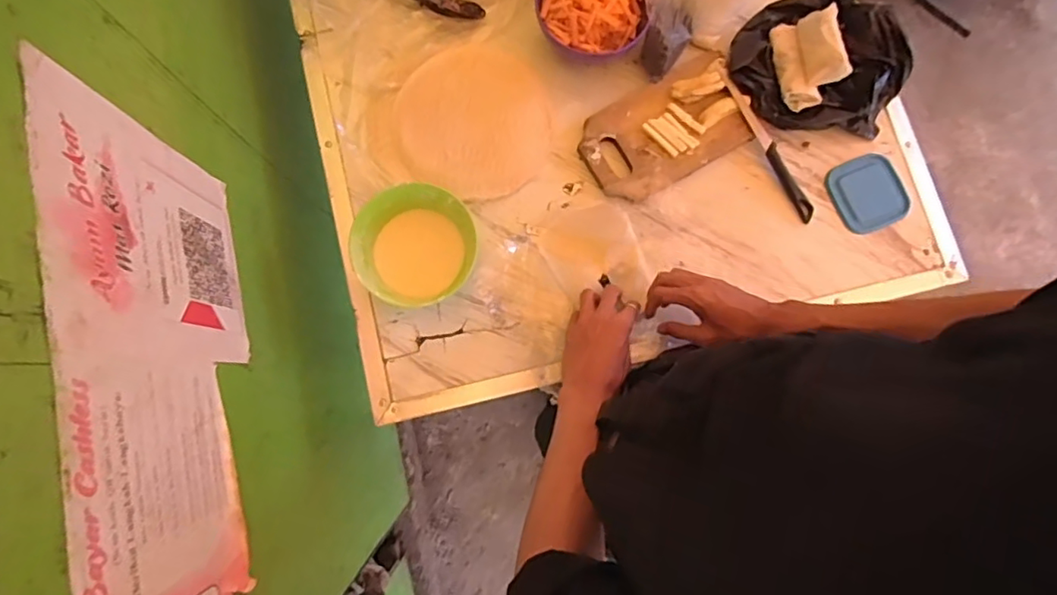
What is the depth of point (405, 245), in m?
0.695
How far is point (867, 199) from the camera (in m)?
0.782
